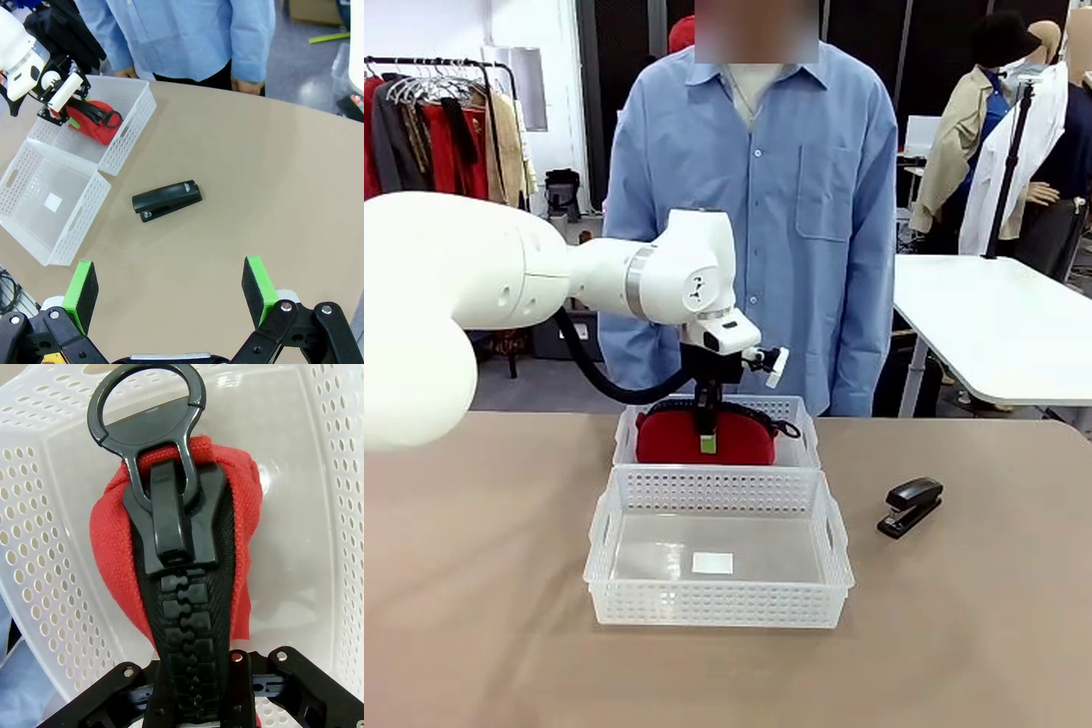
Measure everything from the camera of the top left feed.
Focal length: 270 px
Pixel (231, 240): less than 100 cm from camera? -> yep
